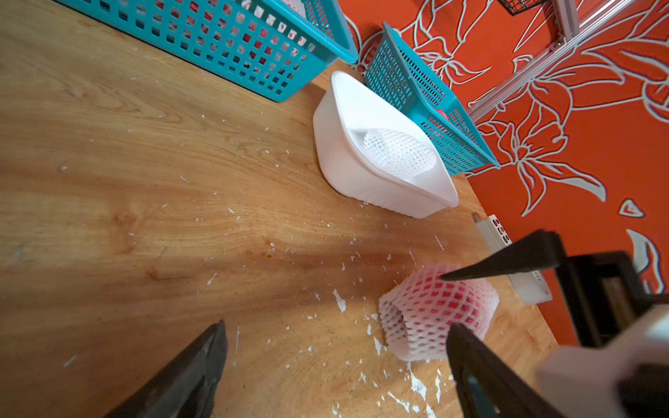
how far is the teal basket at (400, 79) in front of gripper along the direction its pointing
The teal basket at (400, 79): 41.0 cm.
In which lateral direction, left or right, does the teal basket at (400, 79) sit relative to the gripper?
Going by the photo, right.
